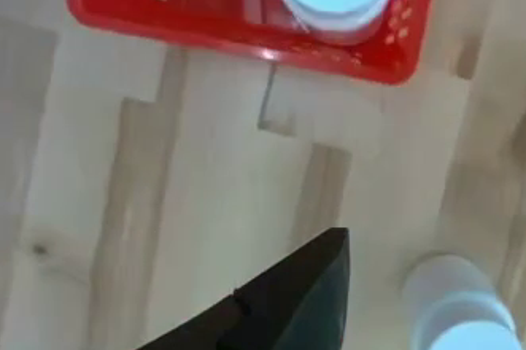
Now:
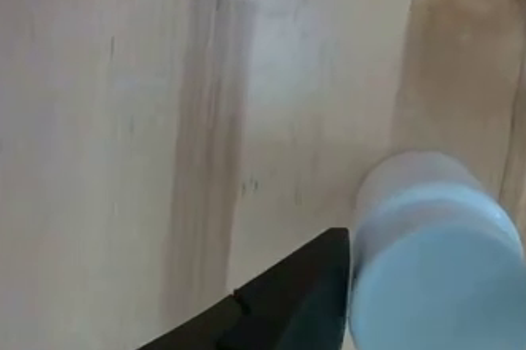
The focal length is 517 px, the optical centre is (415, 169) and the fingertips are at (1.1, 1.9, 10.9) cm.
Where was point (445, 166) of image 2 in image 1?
[466, 270]
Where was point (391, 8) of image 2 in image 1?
[435, 163]
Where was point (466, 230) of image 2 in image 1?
[477, 314]
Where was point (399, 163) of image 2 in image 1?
[437, 264]
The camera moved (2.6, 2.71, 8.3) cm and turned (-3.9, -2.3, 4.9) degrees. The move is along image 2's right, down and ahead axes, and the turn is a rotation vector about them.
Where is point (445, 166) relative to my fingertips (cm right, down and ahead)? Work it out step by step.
Match in image 1: (466, 270)
Lens distortion: small
Corrected for the turn = (466, 270) rotated by (3.9, 2.3, -4.9) degrees = (493, 229)
Parallax in y = 229 - 166 = 63 px
Pixels from centre = 229 - 169 = 60 px
Depth = (focal length · move down - pixels from centre · move ahead) / parallax = (517 · 2.71 - 60 · 8.3) / 63 = (1401.07 - 498) / 63 = 903.07 / 63 = 14.3 cm
Right of the camera = (x - centre x) · depth / focal length = (445 - 415) · 14.3 / 517 = 0.8 cm
Down from the camera = (y - centre y) · depth / focal length = (166 - 169) · 14.3 / 517 = -0.1 cm
Offset = (right, down, depth) - fingertips = (0.8, -0.1, 14.3) - (1.1, 1.9, 10.9) = (-0.3, -2.0, 3.4) cm
If I closed now, would that point be between the fingertips? no
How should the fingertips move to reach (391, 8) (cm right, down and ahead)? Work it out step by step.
Match in image 1: (435, 163)
Lens distortion: small
Corrected for the turn = (435, 163) rotated by (3.9, 2.3, -4.9) degrees = (454, 125)
Parallax in y = 125 - 8 = 117 px
Pixels from centre = 125 - 169 = -44 px
Depth = (focal length · move down - pixels from centre · move ahead) / parallax = (517 · 2.71 - (-44) · 8.3) / 117 = (1401.07 - (-365.2)) / 117 = 1766.27 / 117 = 15.1 cm
Right of the camera = (x - centre x) · depth / focal length = (391 - 415) · 15.1 / 517 = -0.7 cm
Down from the camera = (y - centre y) · depth / focal length = (8 - 169) · 15.1 / 517 = -4.7 cm
Offset = (right, down, depth) - fingertips = (-0.7, -4.7, 15.1) - (1.1, 1.9, 10.9) = (-1.8, -6.6, 4.2) cm
If I closed now, would that point be between the fingertips? no
